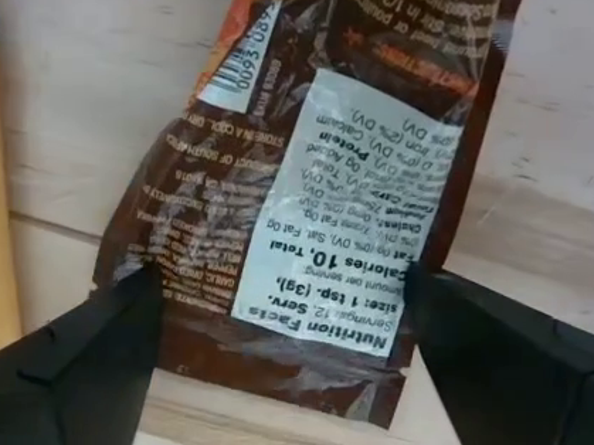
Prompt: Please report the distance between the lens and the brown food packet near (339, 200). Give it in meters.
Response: around 0.100 m

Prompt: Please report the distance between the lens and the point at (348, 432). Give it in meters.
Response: around 0.117 m

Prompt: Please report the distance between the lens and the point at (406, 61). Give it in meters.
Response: around 0.094 m

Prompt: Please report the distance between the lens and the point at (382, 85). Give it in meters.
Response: around 0.094 m

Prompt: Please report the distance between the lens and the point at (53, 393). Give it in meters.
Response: around 0.057 m

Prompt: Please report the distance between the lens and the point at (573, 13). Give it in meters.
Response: around 0.102 m

